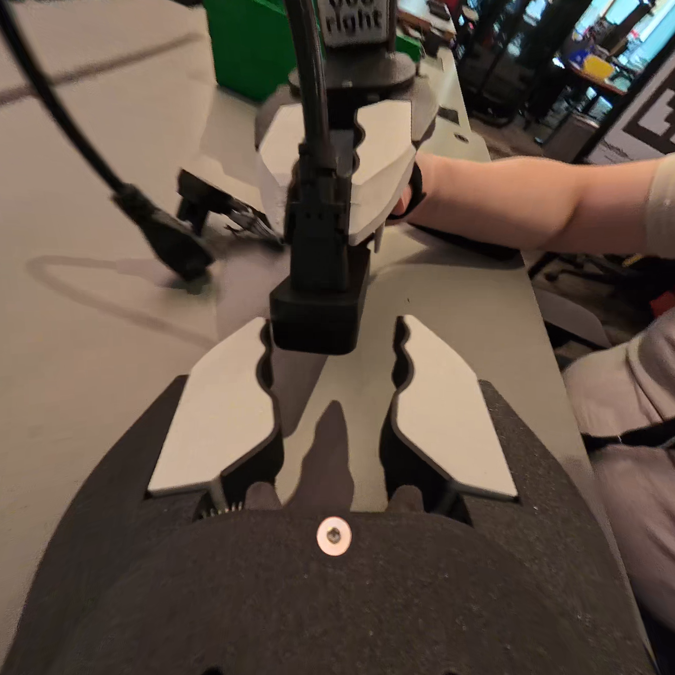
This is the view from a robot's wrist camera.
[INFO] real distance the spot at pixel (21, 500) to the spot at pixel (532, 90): 258 centimeters
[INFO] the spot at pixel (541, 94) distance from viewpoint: 343 centimeters
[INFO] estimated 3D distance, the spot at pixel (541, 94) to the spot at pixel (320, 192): 506 centimeters
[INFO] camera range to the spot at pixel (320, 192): 10 centimeters
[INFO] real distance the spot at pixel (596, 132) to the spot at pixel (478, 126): 333 centimeters
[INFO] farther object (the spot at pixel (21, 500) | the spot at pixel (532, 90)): The spot at pixel (532, 90)
